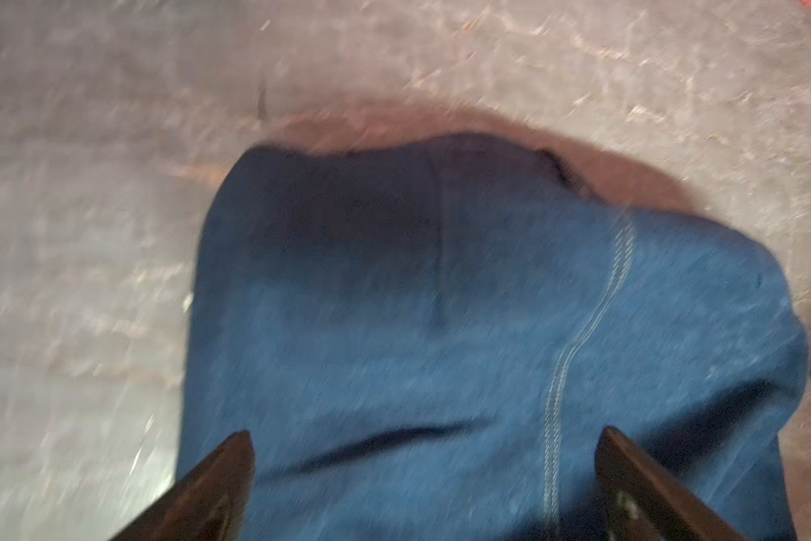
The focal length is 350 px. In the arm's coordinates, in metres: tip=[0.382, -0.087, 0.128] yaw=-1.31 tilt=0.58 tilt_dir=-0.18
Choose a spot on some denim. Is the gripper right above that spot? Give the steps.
Denim: at (439, 316)
Where the gripper would land: (375, 369)
Error right in the image ~ 0.026 m
Error up in the image ~ 0.026 m
Image right, in the arm's axes = (cos(yaw), sin(yaw)) = (cos(-1.31), sin(-1.31)) = (0.258, -0.966)
Image up, in the arm's axes = (-sin(yaw), cos(yaw)) = (0.966, 0.258)
Move = error right * image right + error up * image up = 0.026 * (0.258, -0.966) + 0.026 * (0.966, 0.258) = (0.032, -0.018) m
New position = tip + move = (0.382, -0.087) + (0.032, -0.018) = (0.414, -0.105) m
Distance to move = sqrt(0.032**2 + (-0.018)**2) = 0.037 m
Lined up (within 0.02 m)? 0.037 >= 0.02, so no
